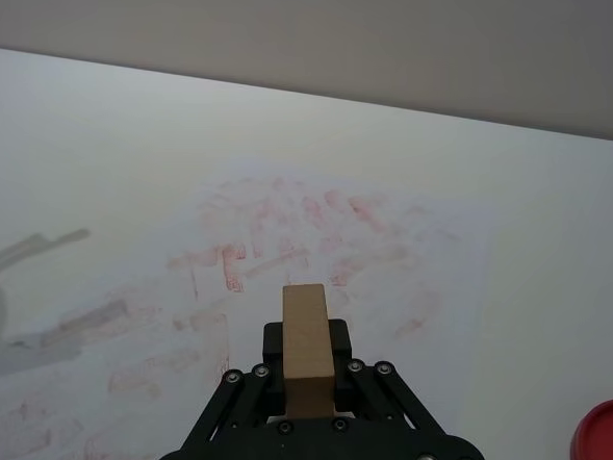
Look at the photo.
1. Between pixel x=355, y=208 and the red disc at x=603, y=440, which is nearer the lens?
the red disc at x=603, y=440
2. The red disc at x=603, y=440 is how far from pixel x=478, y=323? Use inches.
approx. 2.7 in
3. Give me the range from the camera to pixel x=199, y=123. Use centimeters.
approx. 40.2 cm
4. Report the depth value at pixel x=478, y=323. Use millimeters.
approx. 213 mm
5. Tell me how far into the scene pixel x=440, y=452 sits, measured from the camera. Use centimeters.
approx. 10.2 cm
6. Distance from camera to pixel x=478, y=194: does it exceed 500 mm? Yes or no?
no
